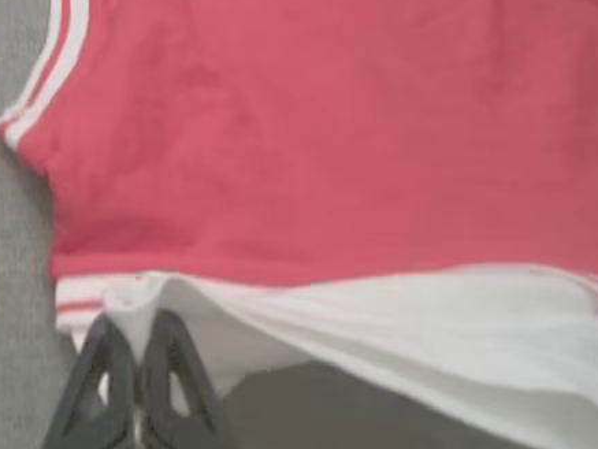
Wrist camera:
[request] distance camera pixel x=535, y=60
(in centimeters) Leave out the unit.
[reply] 34.7
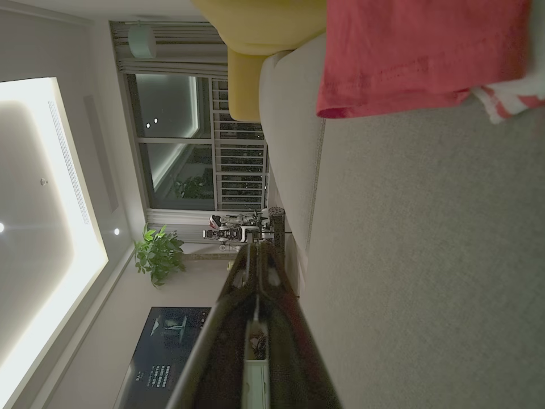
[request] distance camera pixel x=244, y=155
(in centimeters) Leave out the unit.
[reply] 425.5
